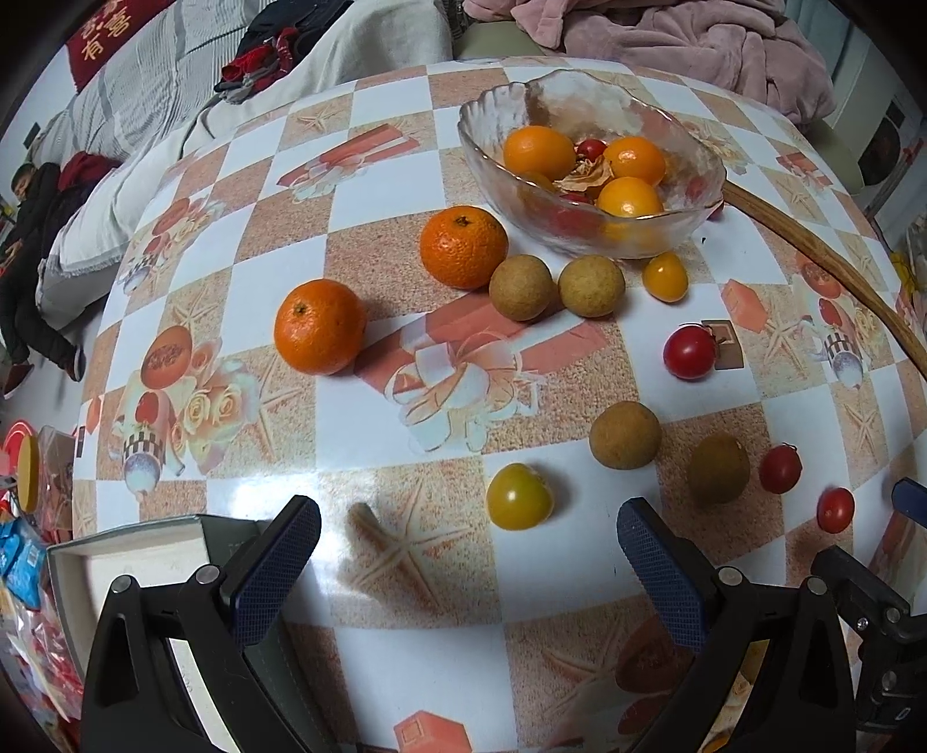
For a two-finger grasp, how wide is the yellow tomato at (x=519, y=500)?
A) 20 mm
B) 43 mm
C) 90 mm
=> A
